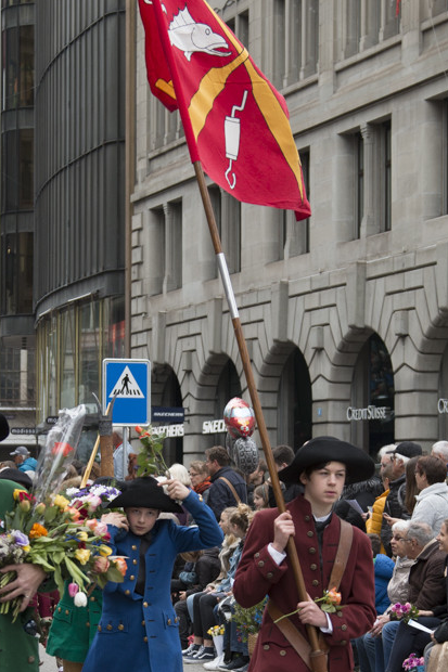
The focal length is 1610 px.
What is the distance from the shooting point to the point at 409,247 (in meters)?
28.3

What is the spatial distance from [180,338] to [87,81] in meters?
11.7

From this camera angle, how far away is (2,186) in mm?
62772

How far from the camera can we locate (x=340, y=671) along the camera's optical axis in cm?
673

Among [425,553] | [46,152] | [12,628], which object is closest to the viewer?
[12,628]

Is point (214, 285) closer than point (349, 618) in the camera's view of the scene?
No

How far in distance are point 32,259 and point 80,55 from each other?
16248 millimetres

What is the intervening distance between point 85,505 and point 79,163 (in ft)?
137

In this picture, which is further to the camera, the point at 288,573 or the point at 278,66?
the point at 278,66

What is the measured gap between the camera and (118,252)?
4501 centimetres

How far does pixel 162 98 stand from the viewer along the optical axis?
33.3 feet

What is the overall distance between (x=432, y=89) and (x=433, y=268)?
10.4 ft

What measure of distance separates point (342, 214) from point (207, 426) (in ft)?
16.6

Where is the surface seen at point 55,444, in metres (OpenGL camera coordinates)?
(-0.72, -0.47, -6.87)

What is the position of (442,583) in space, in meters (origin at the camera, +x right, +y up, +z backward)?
(1.62, -1.84, -11.93)

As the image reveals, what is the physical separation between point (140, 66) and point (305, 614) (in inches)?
1513

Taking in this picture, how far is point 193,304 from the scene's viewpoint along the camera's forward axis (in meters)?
38.4

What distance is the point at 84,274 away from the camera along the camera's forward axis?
47624 millimetres

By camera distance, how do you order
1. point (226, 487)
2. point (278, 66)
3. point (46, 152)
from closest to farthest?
point (226, 487) → point (278, 66) → point (46, 152)

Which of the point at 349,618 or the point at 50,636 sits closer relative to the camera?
the point at 349,618

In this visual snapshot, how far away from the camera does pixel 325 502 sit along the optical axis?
6.71 m

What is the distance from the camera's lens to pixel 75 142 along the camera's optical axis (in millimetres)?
48904

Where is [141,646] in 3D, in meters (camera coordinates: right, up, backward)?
(-0.41, -1.56, -8.02)
